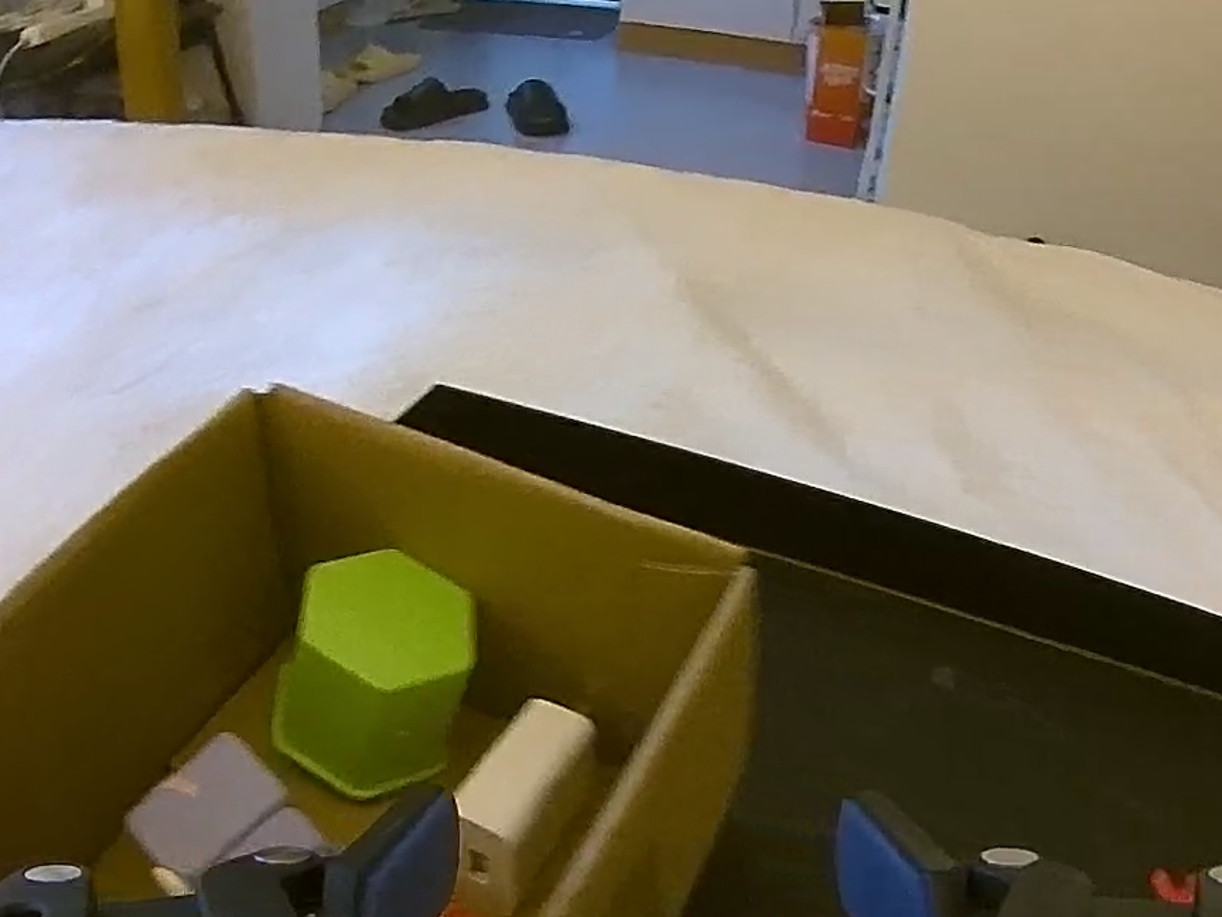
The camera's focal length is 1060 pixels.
right or left: where does the green hexagonal block @ (375, 678) have to go to get to the cardboard box @ (147, 638)? -> Left
Toward the black tray @ (1113, 729): must the green hexagonal block @ (375, 678) shift left or right in the frame? -> Right
Is the green hexagonal block @ (375, 678) narrower than a width of 80 mm? Answer yes or no. -> Yes
